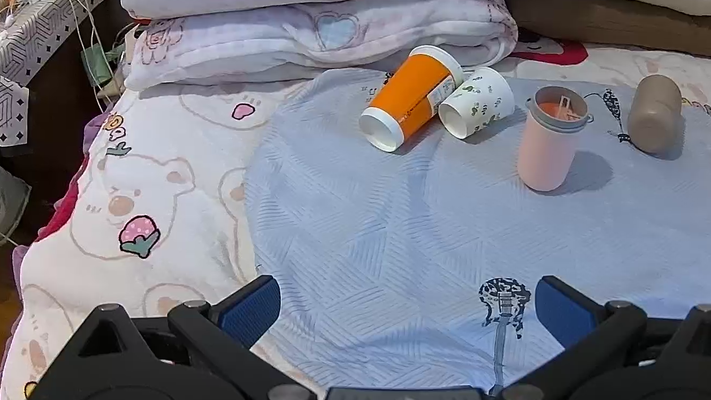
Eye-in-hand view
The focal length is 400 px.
The range from the camera to the brown cup near (x=655, y=115) is 17.3 inches.
Between the pink cup near (x=548, y=147) and the orange cup near (x=410, y=97), the one that lies farther from the camera is the orange cup.
The distance from the camera to the blue cloth is 16.4 inches.
Measured end to end, the small white printed cup near (x=478, y=101) is approximately 3.9 inches.
For the small white printed cup near (x=478, y=101), the width is 2.5 inches.
